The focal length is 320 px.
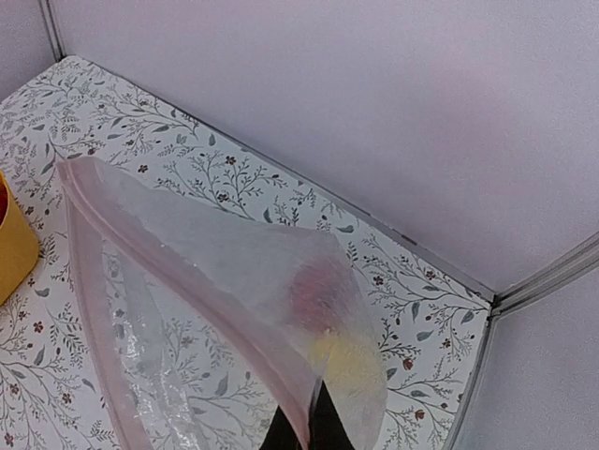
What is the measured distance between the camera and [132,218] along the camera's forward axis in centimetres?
41.9

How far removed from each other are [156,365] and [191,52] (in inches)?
18.29

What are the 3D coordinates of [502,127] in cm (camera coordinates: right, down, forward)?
(22.9, -10.8, 30.2)

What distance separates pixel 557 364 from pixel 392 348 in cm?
23.4

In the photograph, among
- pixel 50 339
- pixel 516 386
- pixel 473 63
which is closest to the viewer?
pixel 473 63

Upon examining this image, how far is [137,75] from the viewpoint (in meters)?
0.556

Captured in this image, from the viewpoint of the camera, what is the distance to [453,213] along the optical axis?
0.428m

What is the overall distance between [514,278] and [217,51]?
1.958 feet

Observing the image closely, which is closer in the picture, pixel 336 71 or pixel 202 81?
pixel 336 71

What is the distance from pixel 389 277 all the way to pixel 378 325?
76 mm

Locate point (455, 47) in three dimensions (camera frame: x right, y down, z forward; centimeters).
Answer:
(16.0, -18.1, 26.9)

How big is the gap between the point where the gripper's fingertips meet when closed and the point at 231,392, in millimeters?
291

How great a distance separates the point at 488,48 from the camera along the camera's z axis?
0.823ft

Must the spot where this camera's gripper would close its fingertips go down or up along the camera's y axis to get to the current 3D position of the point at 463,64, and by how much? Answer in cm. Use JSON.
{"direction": "up", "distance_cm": 21.9}

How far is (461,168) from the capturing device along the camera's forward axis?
0.370 m

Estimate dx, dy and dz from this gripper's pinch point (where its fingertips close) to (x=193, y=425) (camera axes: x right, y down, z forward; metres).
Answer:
(-0.125, 0.180, 0.210)

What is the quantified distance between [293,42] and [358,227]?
284 millimetres

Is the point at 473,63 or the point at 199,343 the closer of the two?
the point at 473,63

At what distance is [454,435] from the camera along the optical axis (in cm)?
34.2

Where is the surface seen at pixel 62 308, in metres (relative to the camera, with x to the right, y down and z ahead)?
(-0.319, 0.115, 0.334)

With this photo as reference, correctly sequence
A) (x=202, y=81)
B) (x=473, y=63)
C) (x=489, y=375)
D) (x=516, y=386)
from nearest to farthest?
(x=473, y=63) < (x=516, y=386) < (x=489, y=375) < (x=202, y=81)

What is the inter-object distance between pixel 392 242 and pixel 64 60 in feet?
2.908

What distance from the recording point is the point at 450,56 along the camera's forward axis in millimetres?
280

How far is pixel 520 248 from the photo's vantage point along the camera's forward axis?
0.397 metres

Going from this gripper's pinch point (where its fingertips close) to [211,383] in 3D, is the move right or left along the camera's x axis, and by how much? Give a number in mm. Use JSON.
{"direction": "left", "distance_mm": 106}

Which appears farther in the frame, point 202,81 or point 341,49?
point 202,81

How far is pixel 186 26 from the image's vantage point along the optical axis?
41.3cm
